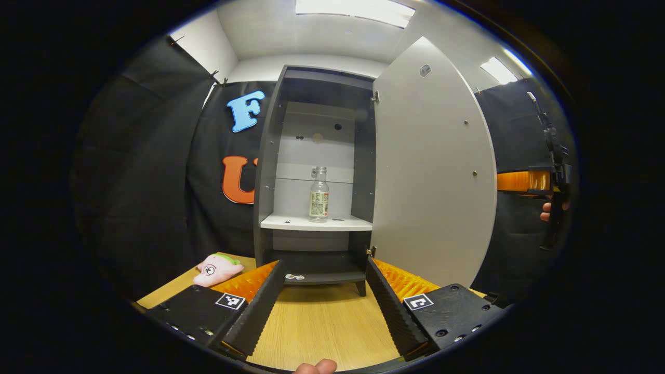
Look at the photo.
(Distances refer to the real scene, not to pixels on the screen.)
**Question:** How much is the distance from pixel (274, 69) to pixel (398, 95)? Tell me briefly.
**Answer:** That's roughly 1.130 m.

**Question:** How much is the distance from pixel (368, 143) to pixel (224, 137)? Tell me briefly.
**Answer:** That's roughly 0.776 m.

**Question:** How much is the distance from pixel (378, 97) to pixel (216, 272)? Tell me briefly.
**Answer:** That's roughly 0.892 m.

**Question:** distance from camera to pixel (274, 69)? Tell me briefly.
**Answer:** Approximately 0.917 m.

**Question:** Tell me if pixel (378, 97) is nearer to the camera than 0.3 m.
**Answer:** No

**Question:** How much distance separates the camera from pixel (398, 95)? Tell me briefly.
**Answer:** 0.358 m or so.

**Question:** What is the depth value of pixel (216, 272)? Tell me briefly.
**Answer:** 0.419 m or so.

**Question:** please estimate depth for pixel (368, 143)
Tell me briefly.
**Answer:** It's about 0.564 m away.

